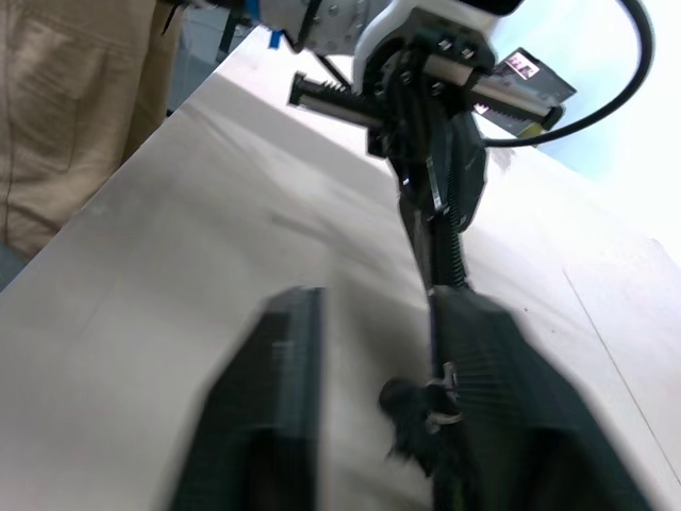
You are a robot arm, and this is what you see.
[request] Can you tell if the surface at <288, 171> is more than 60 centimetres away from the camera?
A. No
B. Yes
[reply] A
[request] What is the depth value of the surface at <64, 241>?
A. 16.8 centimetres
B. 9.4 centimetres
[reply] A
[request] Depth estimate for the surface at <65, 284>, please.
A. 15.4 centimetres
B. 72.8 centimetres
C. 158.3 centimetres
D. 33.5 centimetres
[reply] A
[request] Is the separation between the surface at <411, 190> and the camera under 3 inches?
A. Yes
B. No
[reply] B
